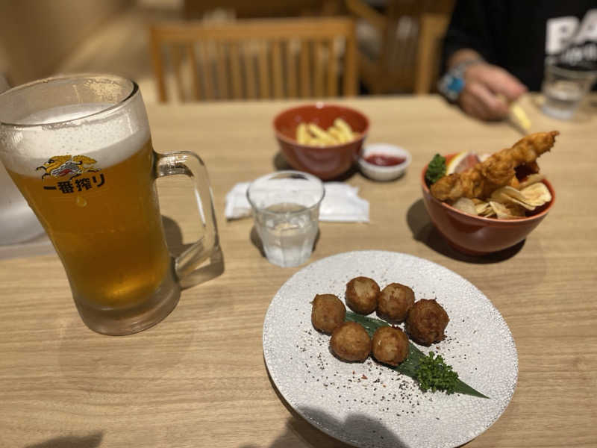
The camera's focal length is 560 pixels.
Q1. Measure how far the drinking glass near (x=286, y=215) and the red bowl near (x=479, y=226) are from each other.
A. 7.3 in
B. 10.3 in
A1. A.

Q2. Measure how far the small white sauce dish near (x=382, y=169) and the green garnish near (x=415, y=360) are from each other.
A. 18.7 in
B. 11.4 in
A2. B.

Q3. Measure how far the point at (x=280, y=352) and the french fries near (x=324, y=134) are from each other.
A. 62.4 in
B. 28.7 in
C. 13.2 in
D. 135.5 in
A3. C.

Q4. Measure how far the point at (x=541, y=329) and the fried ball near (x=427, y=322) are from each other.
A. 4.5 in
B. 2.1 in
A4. A.

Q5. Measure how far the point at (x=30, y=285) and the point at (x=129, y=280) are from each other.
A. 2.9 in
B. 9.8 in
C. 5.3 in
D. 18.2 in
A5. C.

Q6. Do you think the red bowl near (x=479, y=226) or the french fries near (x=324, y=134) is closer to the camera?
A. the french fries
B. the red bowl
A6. B.

